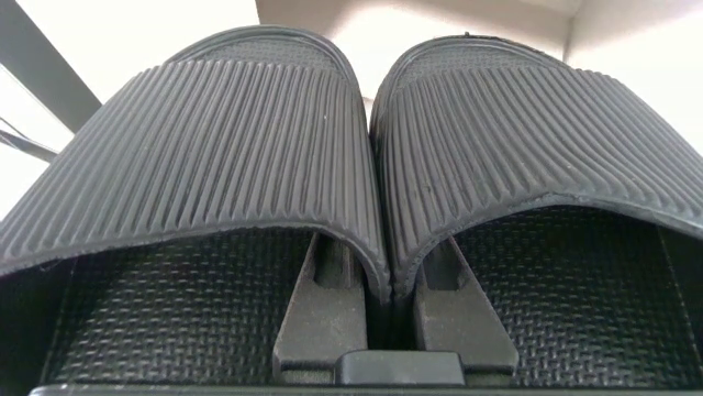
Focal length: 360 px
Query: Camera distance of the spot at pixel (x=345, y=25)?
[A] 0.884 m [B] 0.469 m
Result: B
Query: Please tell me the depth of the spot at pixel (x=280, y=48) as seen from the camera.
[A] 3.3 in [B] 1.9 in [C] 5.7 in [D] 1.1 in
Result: C
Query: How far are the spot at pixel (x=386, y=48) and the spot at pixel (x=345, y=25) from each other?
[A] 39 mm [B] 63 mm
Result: B
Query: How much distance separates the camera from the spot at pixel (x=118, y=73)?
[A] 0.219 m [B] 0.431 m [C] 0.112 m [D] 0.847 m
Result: B
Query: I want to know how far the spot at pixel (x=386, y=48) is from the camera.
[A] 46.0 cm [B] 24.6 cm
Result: A
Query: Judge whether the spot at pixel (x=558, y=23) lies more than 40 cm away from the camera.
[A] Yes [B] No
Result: A
